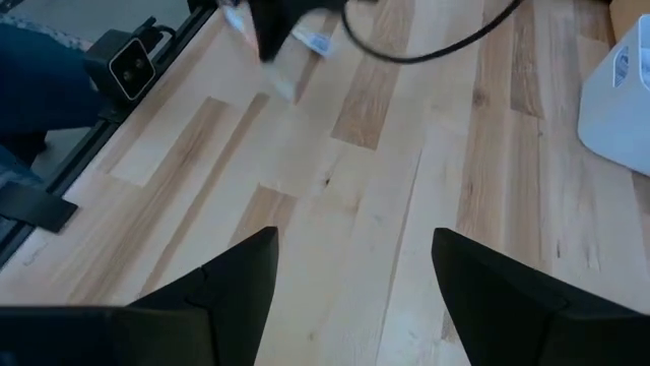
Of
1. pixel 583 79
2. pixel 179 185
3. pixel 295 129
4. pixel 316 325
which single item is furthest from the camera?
pixel 583 79

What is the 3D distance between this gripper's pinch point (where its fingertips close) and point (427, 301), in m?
0.180

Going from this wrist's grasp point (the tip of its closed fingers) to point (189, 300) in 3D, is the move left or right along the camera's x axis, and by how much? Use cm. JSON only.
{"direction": "left", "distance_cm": 3.5}

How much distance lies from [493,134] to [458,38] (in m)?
0.154

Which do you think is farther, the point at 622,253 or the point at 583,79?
the point at 583,79

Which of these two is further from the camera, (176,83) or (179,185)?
(176,83)

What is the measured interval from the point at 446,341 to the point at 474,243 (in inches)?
7.51

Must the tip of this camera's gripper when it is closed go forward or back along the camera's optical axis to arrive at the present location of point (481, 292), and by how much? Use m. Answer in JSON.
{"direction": "back", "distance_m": 0.031}

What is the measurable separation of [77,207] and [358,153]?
0.242 metres

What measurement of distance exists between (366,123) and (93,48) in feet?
0.818

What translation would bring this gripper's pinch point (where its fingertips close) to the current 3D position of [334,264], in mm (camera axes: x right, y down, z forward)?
(-3, 45, 155)

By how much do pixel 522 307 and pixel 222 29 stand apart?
408 mm

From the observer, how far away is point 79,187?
27.1 centimetres

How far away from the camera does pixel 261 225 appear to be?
27.3 cm

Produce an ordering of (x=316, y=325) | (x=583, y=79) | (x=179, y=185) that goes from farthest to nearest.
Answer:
(x=583, y=79)
(x=179, y=185)
(x=316, y=325)

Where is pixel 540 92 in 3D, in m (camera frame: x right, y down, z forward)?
(0.258, -0.111, 0.390)

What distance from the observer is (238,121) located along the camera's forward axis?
0.321 meters

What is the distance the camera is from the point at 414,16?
43.4 centimetres

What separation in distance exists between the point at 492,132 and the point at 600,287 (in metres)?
0.170

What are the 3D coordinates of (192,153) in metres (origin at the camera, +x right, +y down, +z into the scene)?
(-0.120, -0.029, 0.299)

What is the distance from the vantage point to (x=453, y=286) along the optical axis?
9.1 centimetres

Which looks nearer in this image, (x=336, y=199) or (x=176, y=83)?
(x=336, y=199)

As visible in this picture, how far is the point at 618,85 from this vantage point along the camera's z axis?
0.323m

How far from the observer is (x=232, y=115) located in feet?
1.062

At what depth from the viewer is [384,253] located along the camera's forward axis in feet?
0.896

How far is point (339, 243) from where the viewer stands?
0.273 m

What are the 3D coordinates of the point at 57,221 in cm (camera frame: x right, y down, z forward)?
(-20.5, 2.8, 25.1)
